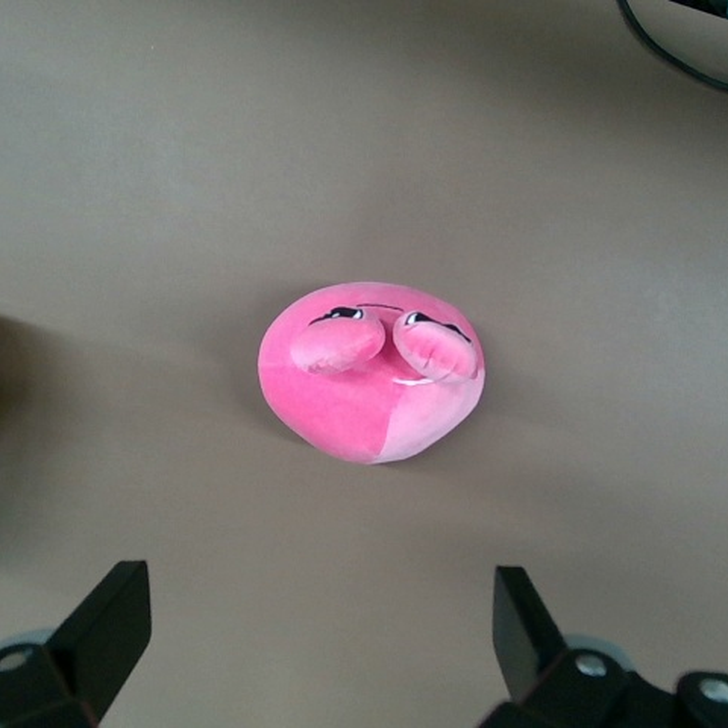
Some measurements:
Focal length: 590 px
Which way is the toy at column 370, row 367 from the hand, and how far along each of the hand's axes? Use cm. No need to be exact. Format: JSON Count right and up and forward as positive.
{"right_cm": 2, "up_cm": 3, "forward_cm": 25}
